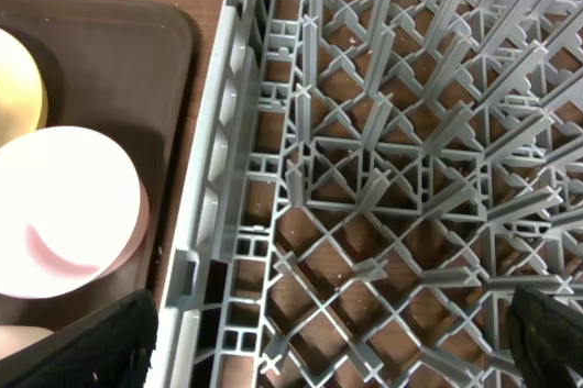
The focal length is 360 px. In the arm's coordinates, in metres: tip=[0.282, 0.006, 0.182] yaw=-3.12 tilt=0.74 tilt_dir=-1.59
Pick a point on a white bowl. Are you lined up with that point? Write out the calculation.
White bowl: pixel (66, 222)
Going straight down, the gripper lands at: (315, 310)
Error right in the image ≈ -0.201 m
Error up in the image ≈ 0.063 m
Image right, in the arm's axes = (cos(yaw), sin(yaw)) = (cos(-3.12), sin(-3.12)) = (-1.000, -0.022)
Image up, in the arm's axes = (-sin(yaw), cos(yaw)) = (0.022, -1.000)
Move = error right × image right + error up × image up = -0.201 × (-1.000, -0.022) + 0.063 × (0.022, -1.000) = (0.202, -0.059) m
Target = tip + move = (0.282, 0.006) + (0.202, -0.059) = (0.484, -0.053) m
Length of the move = √(0.202² + (-0.059)²) = 0.210 m
Lined up (within 0.02 m)? 0.210 ≥ 0.02, so no
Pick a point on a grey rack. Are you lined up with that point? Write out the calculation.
Grey rack: pixel (418, 157)
Going straight down, the gripper lands at: (315, 310)
Error right in the image ≈ 0.084 m
Error up in the image ≈ 0.122 m
Image right, in the arm's axes = (cos(yaw), sin(yaw)) = (cos(-3.12), sin(-3.12)) = (-1.000, -0.022)
Image up, in the arm's axes = (-sin(yaw), cos(yaw)) = (0.022, -1.000)
Move = error right × image right + error up × image up = 0.084 × (-1.000, -0.022) + 0.122 × (0.022, -1.000) = (-0.081, -0.124) m
Target = tip + move = (0.282, 0.006) + (-0.081, -0.124) = (0.201, -0.118) m
Length of the move = √((-0.081)² + (-0.124)²) = 0.148 m
Lined up (within 0.02 m)? 0.148 ≥ 0.02, so no
